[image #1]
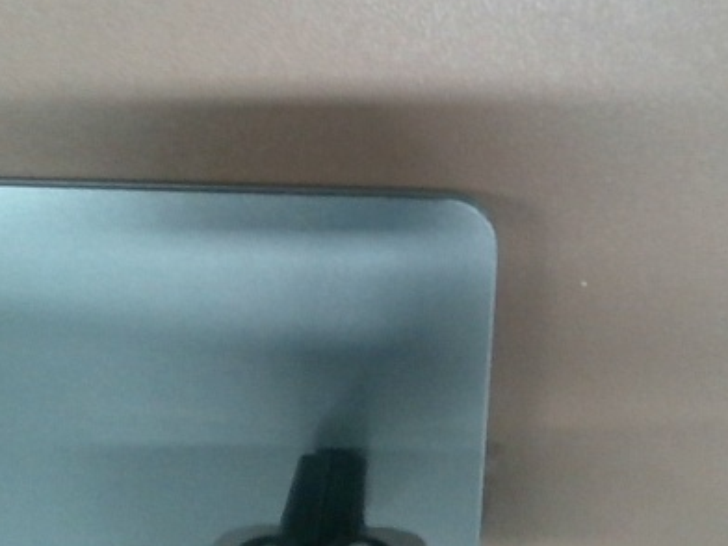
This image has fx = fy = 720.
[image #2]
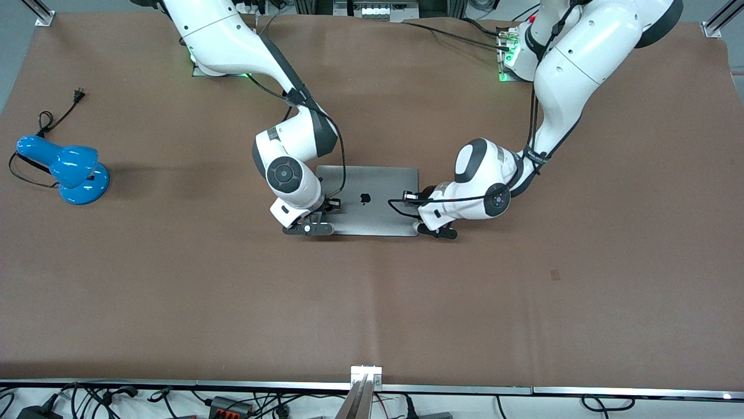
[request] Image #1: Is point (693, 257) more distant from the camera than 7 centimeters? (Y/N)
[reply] Y
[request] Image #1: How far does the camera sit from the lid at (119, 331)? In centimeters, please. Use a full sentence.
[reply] The depth at the lid at (119, 331) is 16.3 centimeters.
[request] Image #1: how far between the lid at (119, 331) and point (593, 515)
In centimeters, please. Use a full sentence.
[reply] A string stretched from the lid at (119, 331) to point (593, 515) would measure 12.1 centimeters.
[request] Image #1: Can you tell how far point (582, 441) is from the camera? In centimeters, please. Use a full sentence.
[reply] In camera coordinates, point (582, 441) has a depth of 17.2 centimeters.
